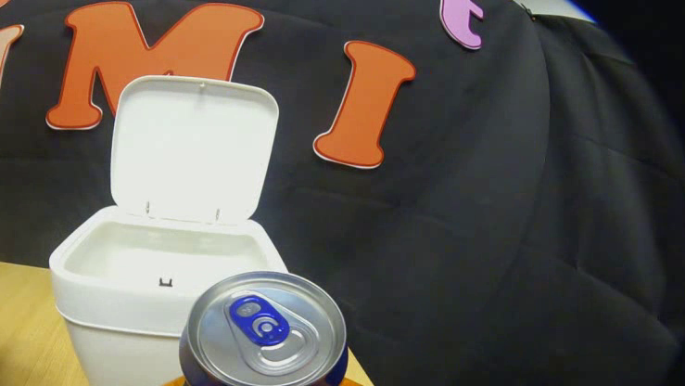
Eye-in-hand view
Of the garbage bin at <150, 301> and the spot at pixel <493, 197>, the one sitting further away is the spot at pixel <493, 197>.
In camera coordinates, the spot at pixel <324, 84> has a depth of 0.52 m.
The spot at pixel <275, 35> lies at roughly 0.44 m from the camera.
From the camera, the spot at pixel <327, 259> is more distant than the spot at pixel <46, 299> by 0.39 m.
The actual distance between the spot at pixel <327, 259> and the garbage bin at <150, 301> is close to 0.57 m.
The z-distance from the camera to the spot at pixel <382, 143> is 0.62 m.
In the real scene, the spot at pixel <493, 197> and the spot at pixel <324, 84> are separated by 0.45 m, point to point.
